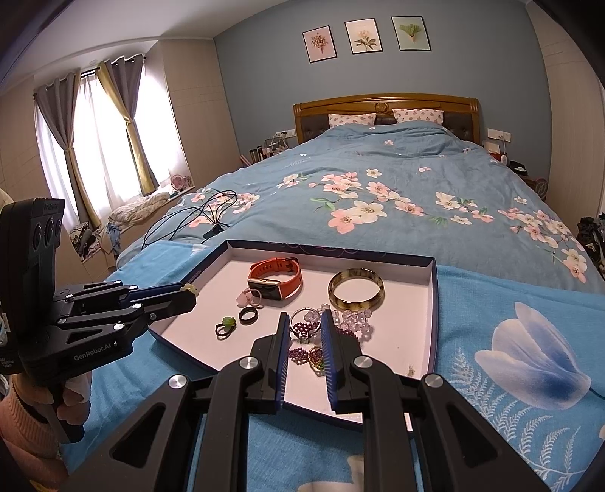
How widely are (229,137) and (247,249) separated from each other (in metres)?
2.807

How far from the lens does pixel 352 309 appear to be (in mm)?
229

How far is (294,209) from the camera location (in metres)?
0.577

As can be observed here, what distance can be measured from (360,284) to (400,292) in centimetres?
4.8

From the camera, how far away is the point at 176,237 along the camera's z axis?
0.757 meters

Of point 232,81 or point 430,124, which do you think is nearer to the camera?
point 430,124

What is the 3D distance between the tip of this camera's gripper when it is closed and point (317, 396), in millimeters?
81

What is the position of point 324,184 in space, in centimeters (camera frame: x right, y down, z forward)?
(6.4, -23.4, 67.2)

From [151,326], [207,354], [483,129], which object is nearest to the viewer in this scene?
[207,354]

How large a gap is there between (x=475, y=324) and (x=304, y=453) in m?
0.193

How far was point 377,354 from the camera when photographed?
187 mm

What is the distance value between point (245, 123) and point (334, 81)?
123.5 centimetres

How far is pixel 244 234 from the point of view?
0.563m

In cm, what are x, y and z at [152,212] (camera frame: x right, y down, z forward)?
(-147.6, -48.1, 188.5)

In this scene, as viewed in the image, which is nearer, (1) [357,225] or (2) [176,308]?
(2) [176,308]

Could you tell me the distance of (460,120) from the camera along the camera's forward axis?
1.341m

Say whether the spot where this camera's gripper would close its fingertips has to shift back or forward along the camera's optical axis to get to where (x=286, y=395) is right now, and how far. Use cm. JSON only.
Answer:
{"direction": "forward", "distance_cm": 4.1}

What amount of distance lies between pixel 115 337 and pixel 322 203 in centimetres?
53.8

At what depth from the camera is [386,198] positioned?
60.6 centimetres

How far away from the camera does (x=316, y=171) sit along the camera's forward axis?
84.6cm

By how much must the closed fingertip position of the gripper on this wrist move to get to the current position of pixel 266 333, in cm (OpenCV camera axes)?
(-4.0, 3.7, 10.0)

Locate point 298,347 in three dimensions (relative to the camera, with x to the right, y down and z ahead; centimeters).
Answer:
(-0.5, 8.1, 20.8)

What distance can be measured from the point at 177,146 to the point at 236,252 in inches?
95.58

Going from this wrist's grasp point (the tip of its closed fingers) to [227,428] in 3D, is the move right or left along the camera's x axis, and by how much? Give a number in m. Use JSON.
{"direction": "left", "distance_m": 0.021}

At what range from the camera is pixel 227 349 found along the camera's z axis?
219 mm

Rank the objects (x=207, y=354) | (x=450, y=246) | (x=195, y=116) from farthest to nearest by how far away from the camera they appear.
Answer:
1. (x=195, y=116)
2. (x=450, y=246)
3. (x=207, y=354)

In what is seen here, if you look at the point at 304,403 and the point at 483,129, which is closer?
the point at 304,403
